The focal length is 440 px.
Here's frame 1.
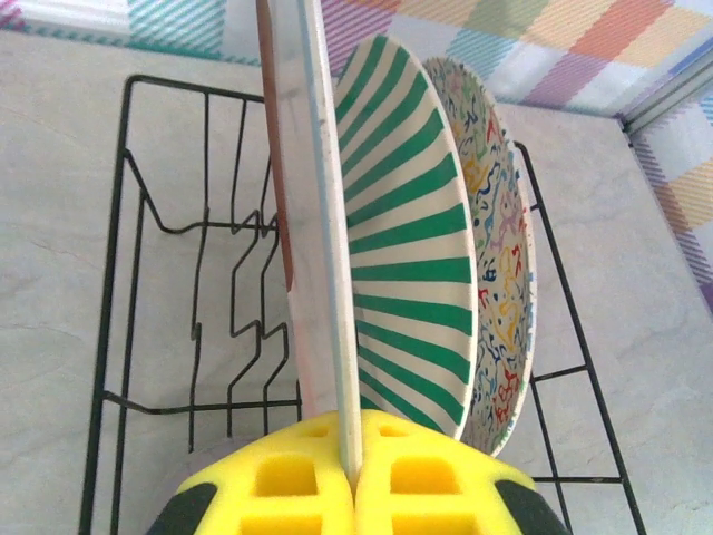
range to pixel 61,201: 14 in
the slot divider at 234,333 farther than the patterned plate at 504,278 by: 6 in
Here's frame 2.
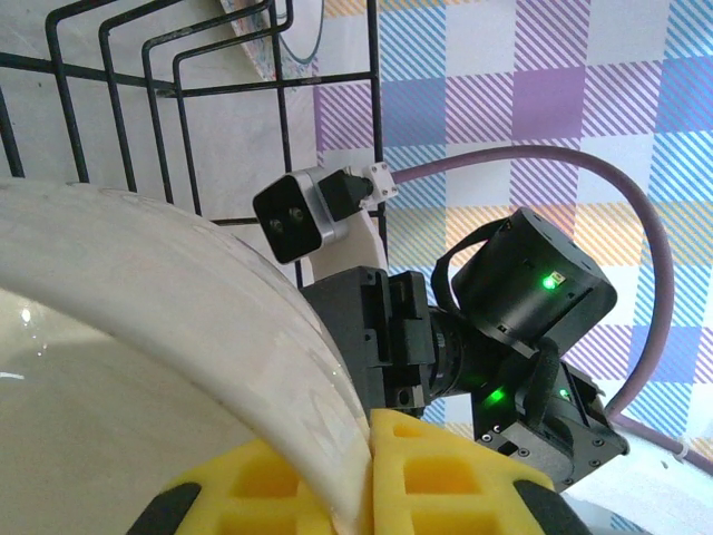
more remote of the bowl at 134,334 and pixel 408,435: pixel 408,435
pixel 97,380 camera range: 5 in
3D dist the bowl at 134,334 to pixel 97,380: 3 in
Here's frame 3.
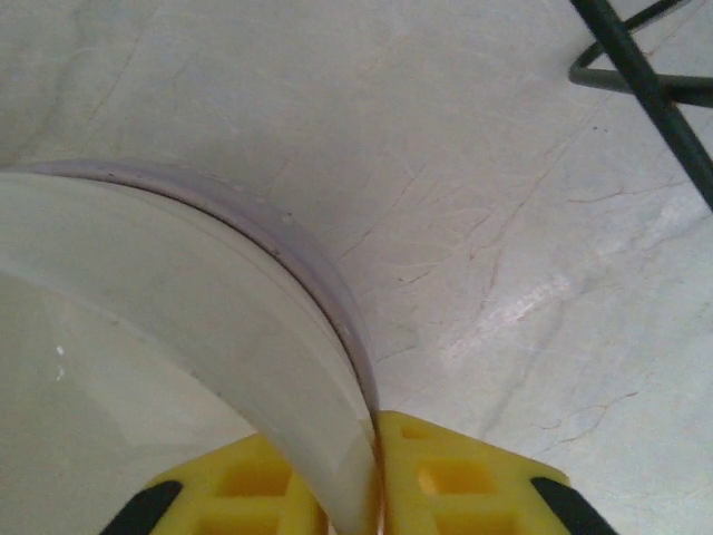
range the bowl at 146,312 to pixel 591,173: 5 in
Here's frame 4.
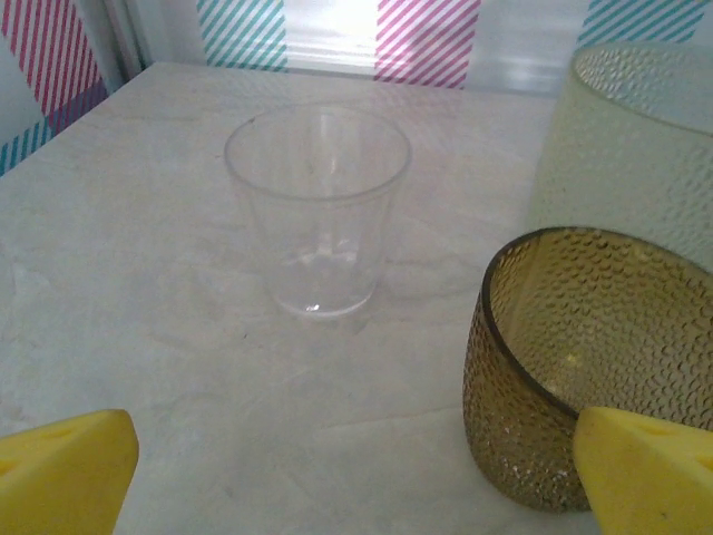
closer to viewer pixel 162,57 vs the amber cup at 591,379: the amber cup at 591,379
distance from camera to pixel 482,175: 12 in
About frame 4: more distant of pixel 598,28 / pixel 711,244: pixel 598,28
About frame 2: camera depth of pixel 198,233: 3 in
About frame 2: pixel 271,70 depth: 14 in
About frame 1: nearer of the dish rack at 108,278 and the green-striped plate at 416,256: the green-striped plate
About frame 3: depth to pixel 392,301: 6 in
